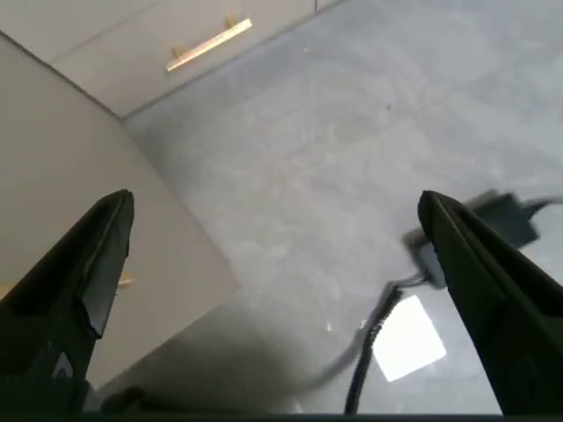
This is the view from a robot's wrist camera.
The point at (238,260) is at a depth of 754 mm.
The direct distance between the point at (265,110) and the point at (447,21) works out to 389 mm.
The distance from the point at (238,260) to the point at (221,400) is 268 mm.
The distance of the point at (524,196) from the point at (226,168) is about 554 mm.
